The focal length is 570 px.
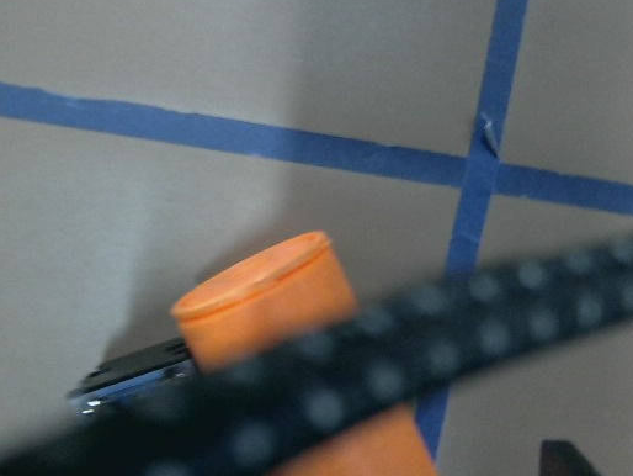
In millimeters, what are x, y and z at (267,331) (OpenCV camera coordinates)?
(-12, 23, 142)

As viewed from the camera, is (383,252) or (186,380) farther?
(383,252)

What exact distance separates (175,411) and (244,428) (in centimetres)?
1.8

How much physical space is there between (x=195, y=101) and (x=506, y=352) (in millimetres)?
129

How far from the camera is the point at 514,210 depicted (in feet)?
0.611

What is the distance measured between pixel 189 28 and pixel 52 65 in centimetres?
4.1

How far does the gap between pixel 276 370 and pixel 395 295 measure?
0.183 ft

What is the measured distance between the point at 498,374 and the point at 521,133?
0.080m

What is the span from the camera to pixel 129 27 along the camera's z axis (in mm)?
170

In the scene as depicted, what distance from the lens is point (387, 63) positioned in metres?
0.178

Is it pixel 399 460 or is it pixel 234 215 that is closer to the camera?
pixel 399 460

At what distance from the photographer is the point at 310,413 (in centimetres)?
14.6

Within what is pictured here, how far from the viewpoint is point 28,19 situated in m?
0.167

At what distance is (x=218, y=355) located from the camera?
0.144 m

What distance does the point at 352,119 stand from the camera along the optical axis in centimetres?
17.9

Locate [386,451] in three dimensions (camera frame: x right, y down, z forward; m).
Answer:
(0.018, 0.056, 0.148)

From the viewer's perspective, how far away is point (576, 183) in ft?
0.615

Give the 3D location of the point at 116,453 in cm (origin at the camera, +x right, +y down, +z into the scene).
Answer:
(-5.0, 5.4, 14.2)

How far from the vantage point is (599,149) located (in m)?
0.187
